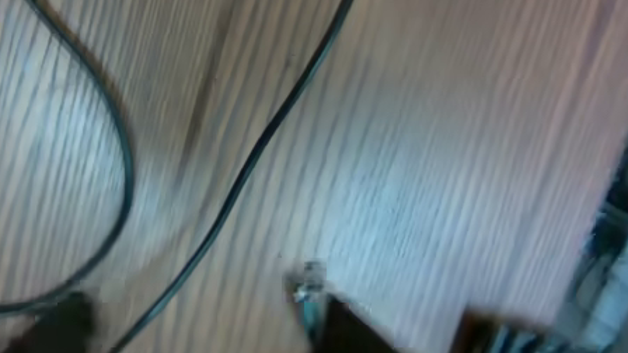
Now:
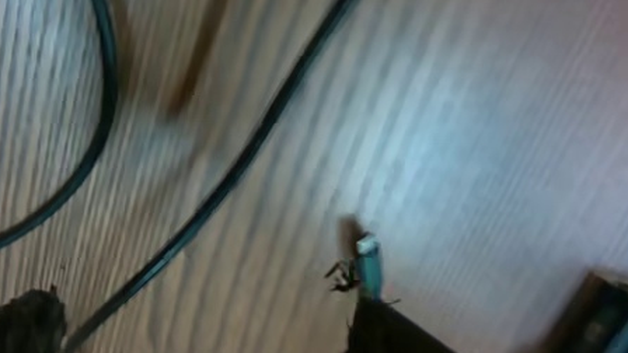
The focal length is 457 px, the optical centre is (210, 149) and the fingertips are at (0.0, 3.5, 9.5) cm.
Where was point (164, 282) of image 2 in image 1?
[162, 324]
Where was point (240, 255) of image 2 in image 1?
[215, 303]
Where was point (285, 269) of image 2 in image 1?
[248, 315]
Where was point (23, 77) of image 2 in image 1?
[71, 185]
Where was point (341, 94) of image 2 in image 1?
[278, 185]
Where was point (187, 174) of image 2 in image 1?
[177, 244]
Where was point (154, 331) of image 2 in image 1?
out of view
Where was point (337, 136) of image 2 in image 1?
[276, 213]
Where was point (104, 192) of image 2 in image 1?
[122, 259]
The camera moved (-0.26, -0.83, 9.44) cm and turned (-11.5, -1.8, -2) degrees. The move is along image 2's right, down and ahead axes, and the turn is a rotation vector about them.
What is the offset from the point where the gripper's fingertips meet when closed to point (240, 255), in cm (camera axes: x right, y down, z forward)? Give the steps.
Match in image 1: (215, 303)
Lens distortion: small
With the camera's turn undone = (215, 303) rotated by (11.5, 1.8, 2) degrees = (225, 207)
Parallax in y = 207 − 255 = -48 px
Pixels from centre = 207 − 149 = 58 px
Depth = (focal length × move down − pixels from centre × move ahead) / parallax = (457 × (-0.83) − 58 × 9.44) / (-48) = (-379.31 − 547.52) / (-48) = -926.83 / (-48) = 19.3 cm
Right of the camera = (x − centre x) × depth / focal length = (240 − 210) × 19.3 / 457 = 1.3 cm
Down from the camera = (y − centre y) × depth / focal length = (255 − 149) × 19.3 / 457 = 4.5 cm
From the fingertips = (right, down, depth) − fingertips = (1.3, 4.5, 19.3) − (0.0, 3.5, 9.5) = (1.3, 1.0, 9.8) cm
Between the fingers? no
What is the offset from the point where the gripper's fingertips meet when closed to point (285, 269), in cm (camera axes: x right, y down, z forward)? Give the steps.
Match in image 1: (248, 315)
Lens distortion: small
With the camera's turn undone = (248, 315) rotated by (11.5, 1.8, 2) degrees = (256, 219)
Parallax in y = 219 − 269 = -50 px
Pixels from centre = 219 − 149 = 70 px
Depth = (focal length × move down − pixels from centre × move ahead) / parallax = (457 × (-0.83) − 70 × 9.44) / (-50) = (-379.31 − 660.8) / (-50) = -1040.11 / (-50) = 20.8 cm
Right of the camera = (x − centre x) × depth / focal length = (285 − 210) × 20.8 / 457 = 3.4 cm
Down from the camera = (y − centre y) × depth / focal length = (269 − 149) × 20.8 / 457 = 5.5 cm
From the fingertips = (right, down, depth) − fingertips = (3.4, 5.5, 20.8) − (0.0, 3.5, 9.5) = (3.4, 2.0, 11.3) cm
Between the fingers? no
